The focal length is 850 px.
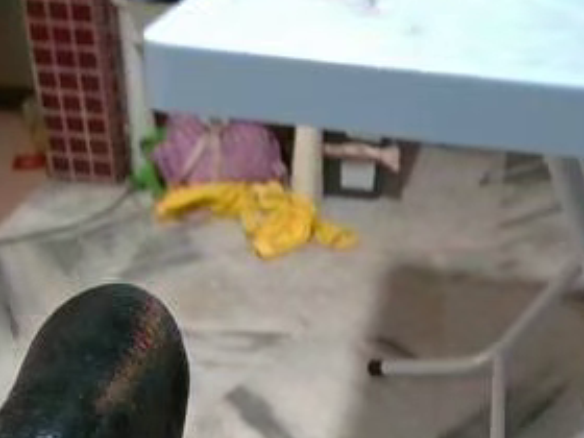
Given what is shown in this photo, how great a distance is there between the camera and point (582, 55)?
1.618ft

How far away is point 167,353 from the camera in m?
0.097

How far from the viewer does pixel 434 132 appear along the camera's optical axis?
483 millimetres

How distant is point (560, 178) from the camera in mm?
674

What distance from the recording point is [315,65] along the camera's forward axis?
1.583 feet

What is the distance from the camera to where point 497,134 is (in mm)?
474

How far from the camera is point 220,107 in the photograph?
0.511 m

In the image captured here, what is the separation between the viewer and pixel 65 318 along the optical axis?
0.094 m

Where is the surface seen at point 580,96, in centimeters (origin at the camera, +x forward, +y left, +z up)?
(45.2, -15.4, 6.5)

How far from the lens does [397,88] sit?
0.476 meters
